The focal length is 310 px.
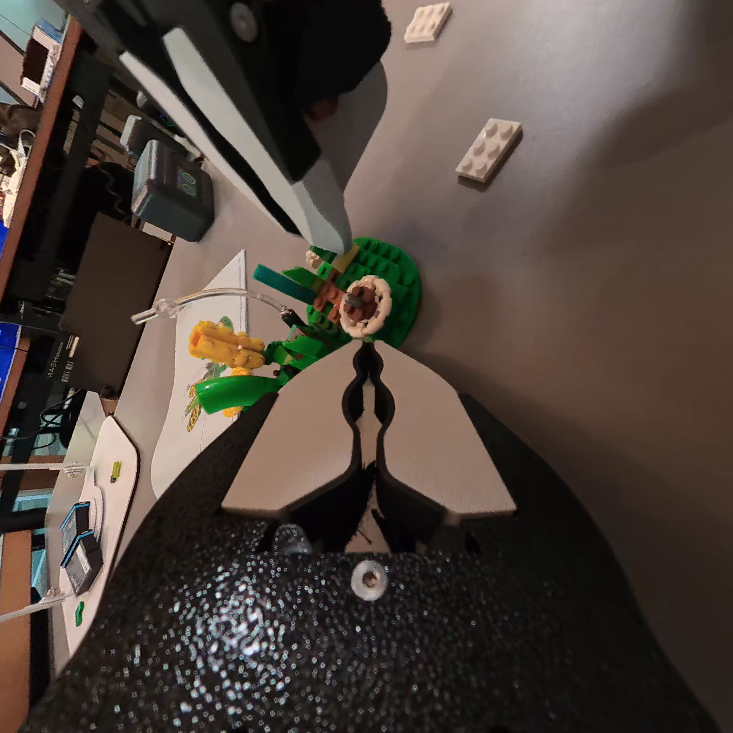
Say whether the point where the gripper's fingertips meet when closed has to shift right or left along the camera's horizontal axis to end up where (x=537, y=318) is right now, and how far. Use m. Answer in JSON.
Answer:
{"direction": "right", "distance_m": 0.061}

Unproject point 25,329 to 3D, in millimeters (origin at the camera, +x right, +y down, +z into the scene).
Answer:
(-1367, -148, 1231)

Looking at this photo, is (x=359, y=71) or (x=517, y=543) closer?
(x=517, y=543)

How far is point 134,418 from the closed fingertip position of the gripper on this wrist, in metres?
0.342

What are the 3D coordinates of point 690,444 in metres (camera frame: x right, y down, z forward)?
(0.086, 0.021, 0.081)

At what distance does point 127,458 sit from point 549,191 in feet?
1.390

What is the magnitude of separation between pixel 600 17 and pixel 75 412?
240.4 centimetres

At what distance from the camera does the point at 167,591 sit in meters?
0.051

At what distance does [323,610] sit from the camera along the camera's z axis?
1.81 inches

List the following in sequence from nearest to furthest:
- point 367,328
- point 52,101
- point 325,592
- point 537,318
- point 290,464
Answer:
point 325,592
point 290,464
point 537,318
point 367,328
point 52,101

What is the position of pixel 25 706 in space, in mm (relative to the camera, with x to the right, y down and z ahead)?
(-370, 368, 333)

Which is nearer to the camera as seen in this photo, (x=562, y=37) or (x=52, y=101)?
(x=562, y=37)

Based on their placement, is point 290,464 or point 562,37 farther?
point 562,37

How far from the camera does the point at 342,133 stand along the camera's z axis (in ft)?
0.363

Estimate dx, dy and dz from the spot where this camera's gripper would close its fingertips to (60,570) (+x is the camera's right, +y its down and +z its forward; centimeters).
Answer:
(-39.4, 27.2, 25.2)

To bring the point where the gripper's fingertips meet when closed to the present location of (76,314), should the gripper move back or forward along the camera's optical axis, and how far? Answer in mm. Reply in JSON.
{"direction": "forward", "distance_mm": 296}

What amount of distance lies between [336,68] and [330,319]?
0.308ft

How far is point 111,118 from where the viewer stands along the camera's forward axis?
2.717m

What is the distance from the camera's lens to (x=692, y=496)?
79 mm

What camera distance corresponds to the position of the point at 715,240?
0.282 feet

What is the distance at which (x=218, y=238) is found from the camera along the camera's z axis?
0.302 m

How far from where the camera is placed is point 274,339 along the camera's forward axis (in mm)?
210

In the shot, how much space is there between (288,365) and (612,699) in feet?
0.447

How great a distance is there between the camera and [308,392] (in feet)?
0.315

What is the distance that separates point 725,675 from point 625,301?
9.5 cm

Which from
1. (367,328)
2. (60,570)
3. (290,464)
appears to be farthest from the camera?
(60,570)

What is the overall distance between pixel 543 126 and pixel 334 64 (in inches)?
3.47
